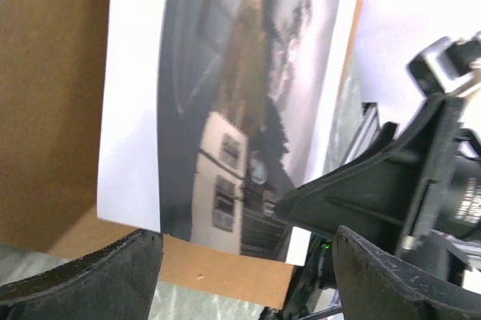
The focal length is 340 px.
Operator: Right or left: which way to slide the gripper toward the brown backing board at (14, 117)?
Robot: Left, as far as I can tell.
Operator: How far forward until the jaws are level with the brown backing board at (14, 117)?
Robot: 2.6 cm.
